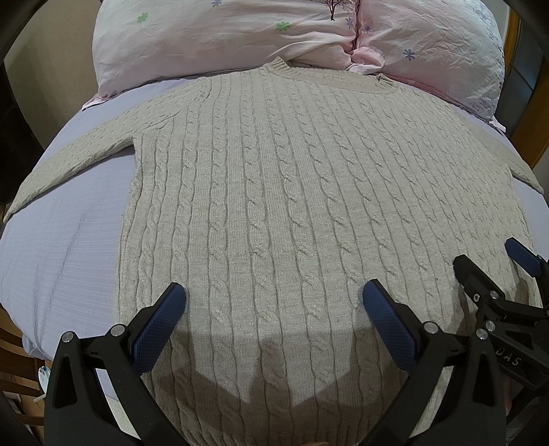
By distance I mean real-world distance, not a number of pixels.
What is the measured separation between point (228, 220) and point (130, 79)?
0.378 metres

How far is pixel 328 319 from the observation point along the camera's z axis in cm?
9.8

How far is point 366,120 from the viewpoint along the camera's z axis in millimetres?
194

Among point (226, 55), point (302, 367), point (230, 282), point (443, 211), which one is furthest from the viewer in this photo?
point (226, 55)

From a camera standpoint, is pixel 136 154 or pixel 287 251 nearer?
pixel 287 251

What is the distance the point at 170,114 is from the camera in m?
0.200

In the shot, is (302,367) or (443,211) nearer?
(302,367)

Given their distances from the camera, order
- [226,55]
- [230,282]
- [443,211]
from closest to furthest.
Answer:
[230,282]
[443,211]
[226,55]

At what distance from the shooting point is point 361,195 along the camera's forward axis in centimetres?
13.9

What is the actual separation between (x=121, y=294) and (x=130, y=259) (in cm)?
2.3

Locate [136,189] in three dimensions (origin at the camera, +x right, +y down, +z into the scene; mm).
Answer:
(-105, -25, 136)

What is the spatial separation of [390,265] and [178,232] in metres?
0.130

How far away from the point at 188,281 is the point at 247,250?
0.038m

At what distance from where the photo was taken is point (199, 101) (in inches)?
8.31

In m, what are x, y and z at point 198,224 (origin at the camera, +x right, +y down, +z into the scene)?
(-0.047, 0.001, 0.125)

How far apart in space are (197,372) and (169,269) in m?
0.059

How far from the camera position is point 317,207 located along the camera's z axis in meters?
0.133

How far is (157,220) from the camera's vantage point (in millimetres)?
126

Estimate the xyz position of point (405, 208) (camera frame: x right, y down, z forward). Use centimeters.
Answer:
(9.5, -1.1, 13.4)

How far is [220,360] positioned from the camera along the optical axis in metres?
0.087

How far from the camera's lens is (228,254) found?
11.6 cm

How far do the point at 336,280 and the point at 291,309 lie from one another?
29mm

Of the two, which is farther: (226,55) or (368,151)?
(226,55)
